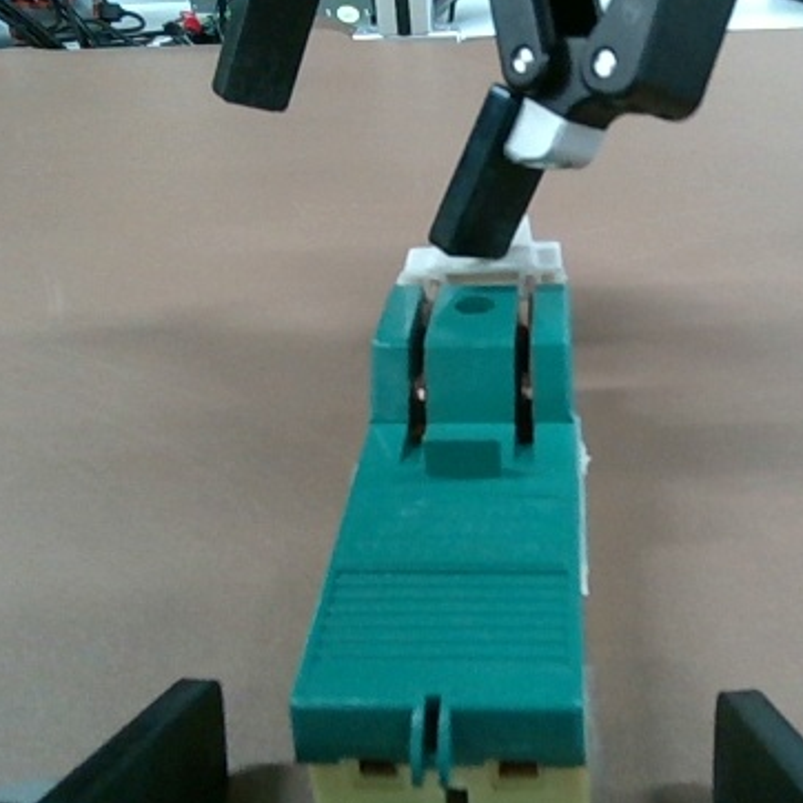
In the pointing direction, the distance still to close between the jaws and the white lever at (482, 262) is 4.7 cm.
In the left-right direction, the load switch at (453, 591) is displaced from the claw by 0.1 cm to the left.
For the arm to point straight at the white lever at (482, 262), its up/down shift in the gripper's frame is 9.1 cm up.
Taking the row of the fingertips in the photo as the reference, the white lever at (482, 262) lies above it.
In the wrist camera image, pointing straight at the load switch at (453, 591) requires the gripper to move up.
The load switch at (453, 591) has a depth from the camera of 13.7 cm.
